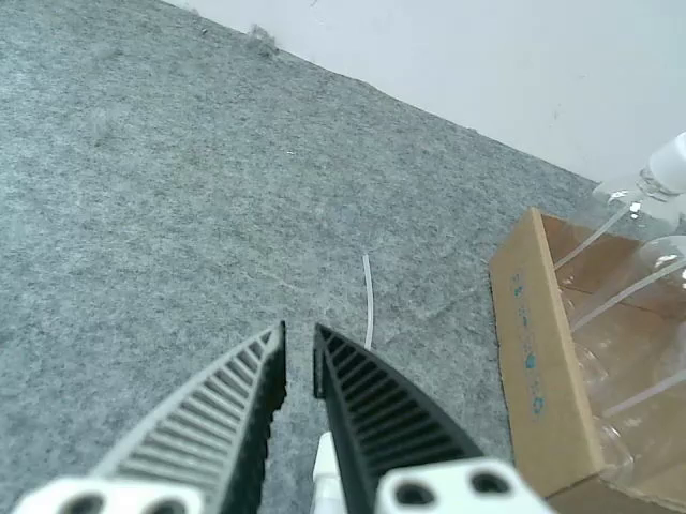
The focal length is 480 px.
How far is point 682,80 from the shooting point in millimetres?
401
